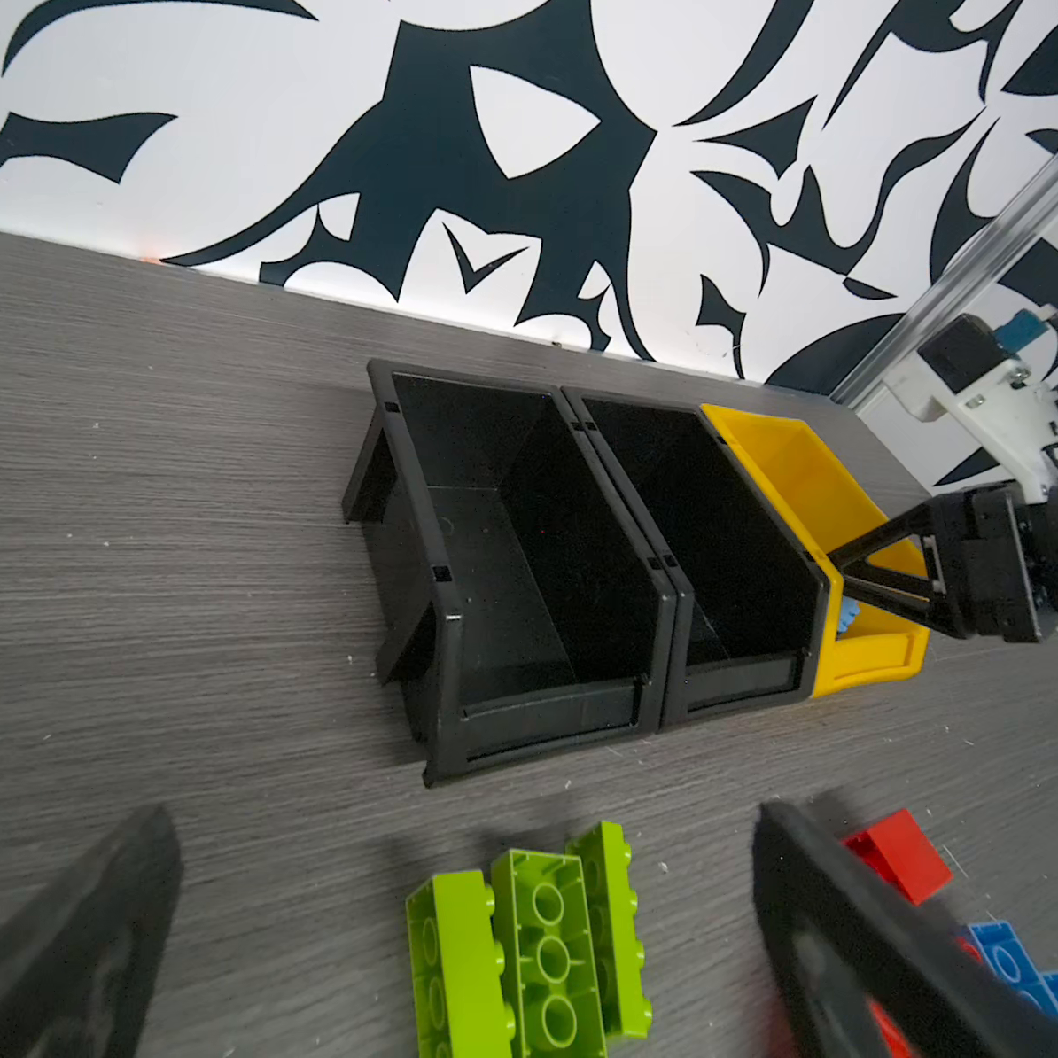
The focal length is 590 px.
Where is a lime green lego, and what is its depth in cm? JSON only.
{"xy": [463, 1015], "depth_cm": 18.2}
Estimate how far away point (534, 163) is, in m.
0.508
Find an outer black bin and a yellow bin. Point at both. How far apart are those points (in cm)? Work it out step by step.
Outer black bin: at (522, 579), depth: about 35.4 cm
Yellow bin: at (829, 513), depth: about 43.3 cm
Gap across the image: about 23.5 cm
Depth gap = 43.3 - 35.4 = 7.9 cm
Distance = sqrt(gap across the image^2 + depth gap^2) = sqrt(23.5^2 + 7.9^2) = 24.8 cm
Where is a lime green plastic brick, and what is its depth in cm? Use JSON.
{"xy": [540, 912], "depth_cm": 22.7}
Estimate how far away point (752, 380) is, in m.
0.802
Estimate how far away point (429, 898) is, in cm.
21.4
